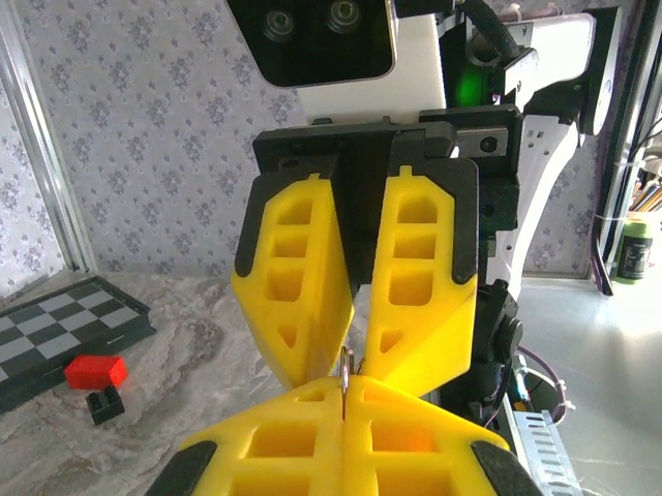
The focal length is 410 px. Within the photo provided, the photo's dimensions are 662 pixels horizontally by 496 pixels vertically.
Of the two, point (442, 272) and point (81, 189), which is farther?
point (81, 189)

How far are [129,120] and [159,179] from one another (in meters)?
0.12

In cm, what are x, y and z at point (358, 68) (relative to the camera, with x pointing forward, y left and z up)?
(12.0, -0.7, 5.4)

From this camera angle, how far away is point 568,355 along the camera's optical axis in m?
0.53

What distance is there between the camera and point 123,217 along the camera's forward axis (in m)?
0.84

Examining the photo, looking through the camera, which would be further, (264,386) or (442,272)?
(264,386)

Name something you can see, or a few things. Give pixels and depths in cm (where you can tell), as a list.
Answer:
- thin metal keyring (344, 363)
- folded checkerboard (61, 319): 57.1 cm
- red block (95, 370): 48.9 cm
- black block (103, 405): 45.3 cm

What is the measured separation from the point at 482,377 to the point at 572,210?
0.41 metres

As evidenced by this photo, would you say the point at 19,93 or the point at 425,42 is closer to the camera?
the point at 425,42

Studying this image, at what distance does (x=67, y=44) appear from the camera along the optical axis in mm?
708

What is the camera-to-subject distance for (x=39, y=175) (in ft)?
2.58

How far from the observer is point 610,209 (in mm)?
643

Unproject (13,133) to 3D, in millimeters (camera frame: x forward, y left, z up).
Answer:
(740, 594, 212)

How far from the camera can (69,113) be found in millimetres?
760

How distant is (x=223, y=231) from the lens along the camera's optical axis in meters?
0.81

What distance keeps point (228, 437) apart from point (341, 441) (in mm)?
19

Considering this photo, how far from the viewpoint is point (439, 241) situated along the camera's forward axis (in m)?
0.10

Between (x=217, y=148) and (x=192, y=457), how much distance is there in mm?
743
